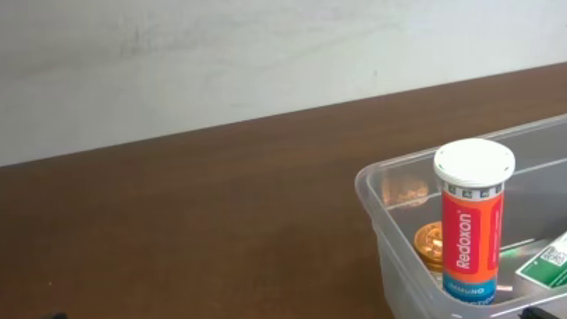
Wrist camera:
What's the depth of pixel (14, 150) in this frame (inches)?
about 25.6 in

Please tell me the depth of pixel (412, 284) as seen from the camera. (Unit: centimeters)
about 21.4 cm

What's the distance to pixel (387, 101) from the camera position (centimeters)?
about 61.3 cm

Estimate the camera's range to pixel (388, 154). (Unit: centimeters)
about 49.2 cm

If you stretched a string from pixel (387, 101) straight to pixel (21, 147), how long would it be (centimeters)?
about 51.4 cm

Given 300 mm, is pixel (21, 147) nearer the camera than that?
no

